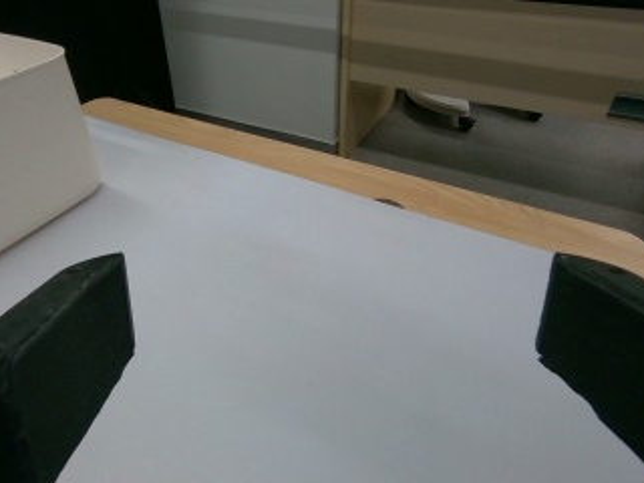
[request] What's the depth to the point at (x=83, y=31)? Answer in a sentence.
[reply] The camera sees the point at (x=83, y=31) at a depth of 4.0 feet.
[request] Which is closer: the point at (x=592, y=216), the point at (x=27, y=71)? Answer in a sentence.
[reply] Of the point at (x=592, y=216) and the point at (x=27, y=71), the one in front from the camera's view is the point at (x=27, y=71).
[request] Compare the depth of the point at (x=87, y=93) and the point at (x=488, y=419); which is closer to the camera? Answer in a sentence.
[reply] Between the point at (x=87, y=93) and the point at (x=488, y=419), the one more in the foreground is the point at (x=488, y=419).
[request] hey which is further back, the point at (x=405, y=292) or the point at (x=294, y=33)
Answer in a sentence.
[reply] Between the point at (x=294, y=33) and the point at (x=405, y=292), the one that lies farther from the camera is the point at (x=294, y=33).
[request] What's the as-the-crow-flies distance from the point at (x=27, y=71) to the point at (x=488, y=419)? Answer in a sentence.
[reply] A string stretched from the point at (x=27, y=71) to the point at (x=488, y=419) would measure 1.4 feet.
